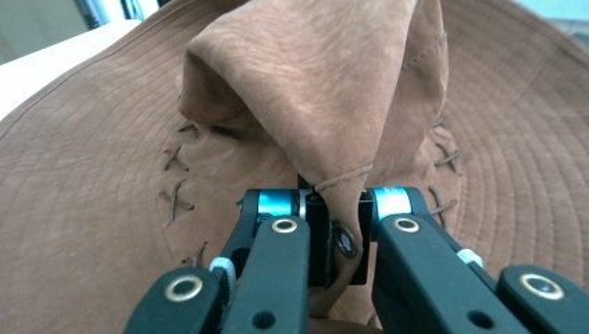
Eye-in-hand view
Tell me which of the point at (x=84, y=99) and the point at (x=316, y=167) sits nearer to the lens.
the point at (x=316, y=167)
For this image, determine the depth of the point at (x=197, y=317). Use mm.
approximately 50 millimetres
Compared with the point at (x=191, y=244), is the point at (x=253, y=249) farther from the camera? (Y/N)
N
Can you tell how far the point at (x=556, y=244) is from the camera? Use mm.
approximately 144 millimetres
